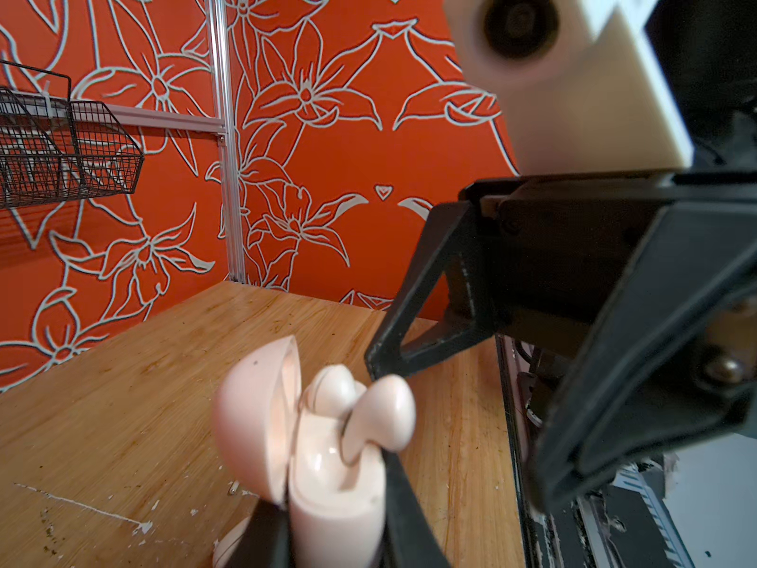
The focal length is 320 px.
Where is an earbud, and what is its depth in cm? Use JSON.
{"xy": [390, 399], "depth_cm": 7.8}
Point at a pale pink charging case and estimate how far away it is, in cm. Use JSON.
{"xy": [277, 442], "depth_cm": 7.1}
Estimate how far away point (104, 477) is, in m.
0.36
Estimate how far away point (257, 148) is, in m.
0.86
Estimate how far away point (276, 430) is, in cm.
7.3
